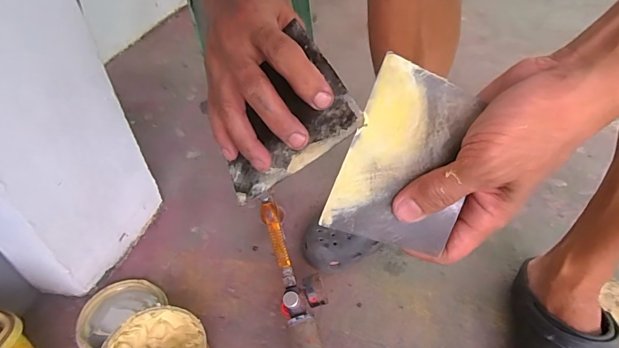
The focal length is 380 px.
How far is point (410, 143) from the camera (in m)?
0.25
